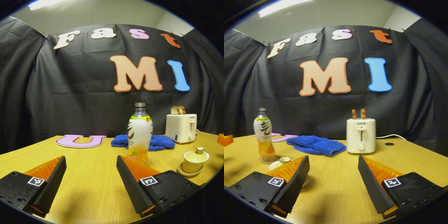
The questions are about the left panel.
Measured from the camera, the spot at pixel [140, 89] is 702 millimeters away.
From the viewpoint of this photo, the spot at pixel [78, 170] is 236 millimeters away.
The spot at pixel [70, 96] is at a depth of 723 millimeters.
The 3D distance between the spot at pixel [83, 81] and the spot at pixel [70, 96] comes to 171 millimeters.
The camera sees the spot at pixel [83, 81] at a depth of 721 millimeters.
